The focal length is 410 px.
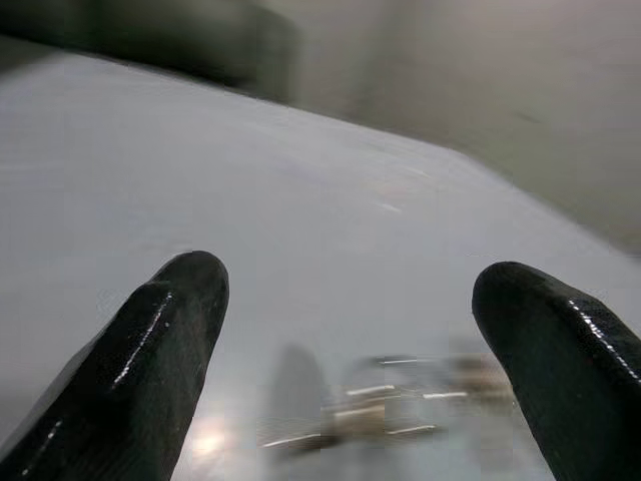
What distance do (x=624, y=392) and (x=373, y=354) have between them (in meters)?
0.164

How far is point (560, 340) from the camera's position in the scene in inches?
2.85

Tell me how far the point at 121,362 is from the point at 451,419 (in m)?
0.174

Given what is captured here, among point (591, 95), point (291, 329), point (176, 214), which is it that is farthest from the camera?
point (591, 95)

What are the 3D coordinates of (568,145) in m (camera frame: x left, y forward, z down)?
(-0.552, 0.930, -0.215)

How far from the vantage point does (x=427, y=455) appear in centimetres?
17.1

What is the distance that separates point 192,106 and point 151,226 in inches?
16.61

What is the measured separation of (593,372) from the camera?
64 mm

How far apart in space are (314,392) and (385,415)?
33 mm

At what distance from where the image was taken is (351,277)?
288mm

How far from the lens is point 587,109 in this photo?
2.961 feet

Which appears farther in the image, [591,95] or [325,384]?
[591,95]

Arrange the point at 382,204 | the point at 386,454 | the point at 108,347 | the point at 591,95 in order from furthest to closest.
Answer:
the point at 591,95 → the point at 382,204 → the point at 386,454 → the point at 108,347

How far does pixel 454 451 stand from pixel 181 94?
68.8cm

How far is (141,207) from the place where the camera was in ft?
0.948

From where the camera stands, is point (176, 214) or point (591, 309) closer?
point (591, 309)

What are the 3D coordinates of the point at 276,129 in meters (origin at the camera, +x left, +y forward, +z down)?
(0.081, 0.666, -0.180)

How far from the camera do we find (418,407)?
0.193m

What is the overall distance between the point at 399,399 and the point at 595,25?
3.470 feet

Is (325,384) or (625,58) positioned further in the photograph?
(625,58)

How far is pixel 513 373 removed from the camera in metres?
0.086

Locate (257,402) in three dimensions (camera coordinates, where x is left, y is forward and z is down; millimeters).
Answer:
(29, 169, 68)

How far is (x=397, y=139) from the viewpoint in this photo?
0.830 metres
